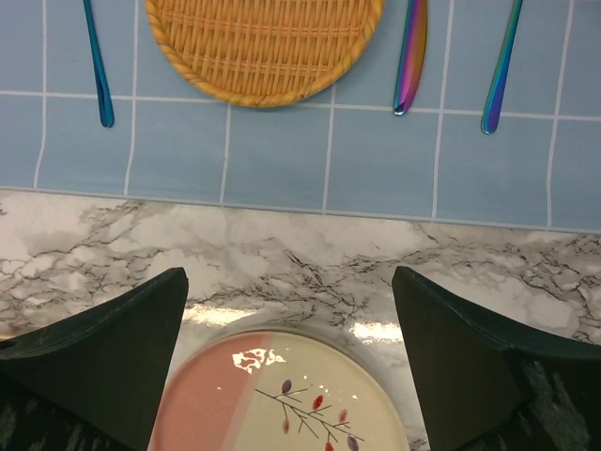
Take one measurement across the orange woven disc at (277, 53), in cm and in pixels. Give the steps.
Physical size ≈ 14.5 cm
Edges: (163, 53), (361, 53)
Apparent size = 361 - 163 = 198 px
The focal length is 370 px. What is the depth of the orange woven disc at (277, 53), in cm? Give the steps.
Distance = focal length × physical size / apparent size = 370 × 14.5 / 198 = 27.1 cm
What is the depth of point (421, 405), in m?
0.117
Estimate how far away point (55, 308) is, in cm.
33.0
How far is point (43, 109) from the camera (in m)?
0.313
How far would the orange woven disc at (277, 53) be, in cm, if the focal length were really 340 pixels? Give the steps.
Distance = focal length × physical size / apparent size = 340 × 14.5 / 198 = 24.9 cm
